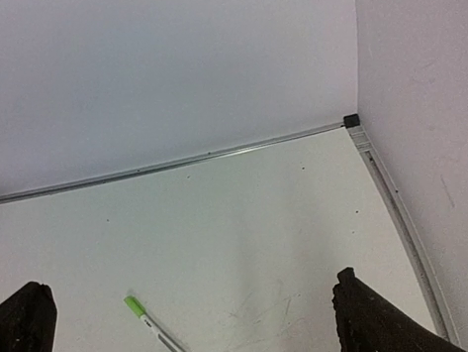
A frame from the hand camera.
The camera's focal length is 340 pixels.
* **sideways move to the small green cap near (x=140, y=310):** left by 0.073 m
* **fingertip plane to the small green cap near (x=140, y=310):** 0.220 m
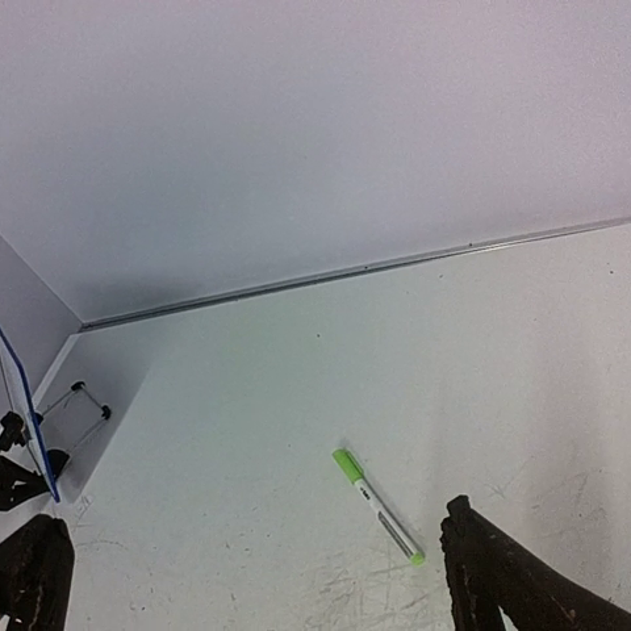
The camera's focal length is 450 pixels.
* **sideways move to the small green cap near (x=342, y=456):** right by 0.086 m
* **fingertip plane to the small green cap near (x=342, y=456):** 0.252 m
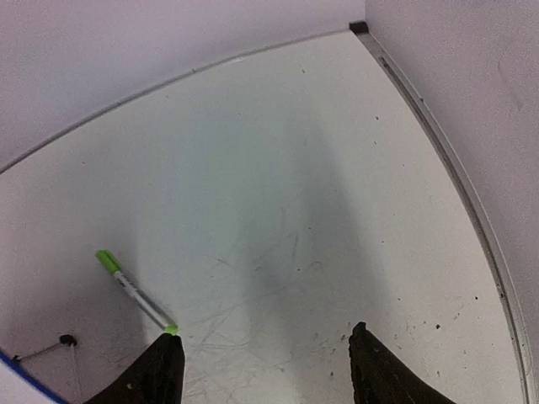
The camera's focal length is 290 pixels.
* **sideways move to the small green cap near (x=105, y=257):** left by 0.187 m
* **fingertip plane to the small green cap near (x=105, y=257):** 0.184 m
